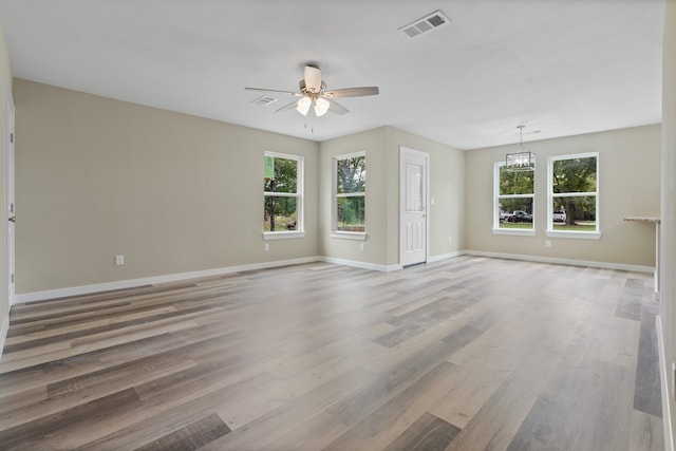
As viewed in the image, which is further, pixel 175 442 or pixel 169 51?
pixel 169 51

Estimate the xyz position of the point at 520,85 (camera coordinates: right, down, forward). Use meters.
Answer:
(2.15, -1.65, 3.85)

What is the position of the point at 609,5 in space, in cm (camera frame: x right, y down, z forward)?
(198, -160, 238)

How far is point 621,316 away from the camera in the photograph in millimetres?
3229

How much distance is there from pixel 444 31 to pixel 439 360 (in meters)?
2.60

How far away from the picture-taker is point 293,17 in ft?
8.36

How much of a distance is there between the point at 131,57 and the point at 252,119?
2174 millimetres

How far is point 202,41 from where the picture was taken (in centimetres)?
293

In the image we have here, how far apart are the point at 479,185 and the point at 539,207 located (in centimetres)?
139

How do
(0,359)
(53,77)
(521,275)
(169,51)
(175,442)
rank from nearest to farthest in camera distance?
(175,442) < (0,359) < (169,51) < (53,77) < (521,275)

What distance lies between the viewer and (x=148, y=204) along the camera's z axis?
466cm

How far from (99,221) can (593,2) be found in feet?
18.1

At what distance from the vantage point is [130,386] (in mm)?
1938

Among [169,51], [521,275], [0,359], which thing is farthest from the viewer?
[521,275]

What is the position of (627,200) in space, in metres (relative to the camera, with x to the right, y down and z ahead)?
(5.09, -0.44, 5.73)

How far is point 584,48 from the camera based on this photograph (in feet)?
9.77

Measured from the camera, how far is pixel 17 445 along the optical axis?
56.6 inches

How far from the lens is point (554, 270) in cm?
572

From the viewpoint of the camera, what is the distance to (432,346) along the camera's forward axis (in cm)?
250

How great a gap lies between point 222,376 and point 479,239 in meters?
7.02

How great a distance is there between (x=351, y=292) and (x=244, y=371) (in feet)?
7.35

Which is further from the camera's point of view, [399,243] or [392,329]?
[399,243]
